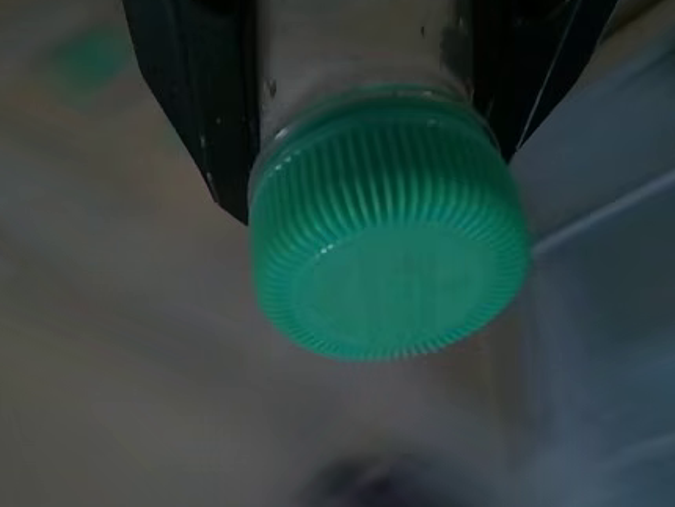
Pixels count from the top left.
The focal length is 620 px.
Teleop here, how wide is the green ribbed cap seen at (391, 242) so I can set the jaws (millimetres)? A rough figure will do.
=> About 29 mm
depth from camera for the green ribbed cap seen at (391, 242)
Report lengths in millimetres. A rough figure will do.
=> About 64 mm
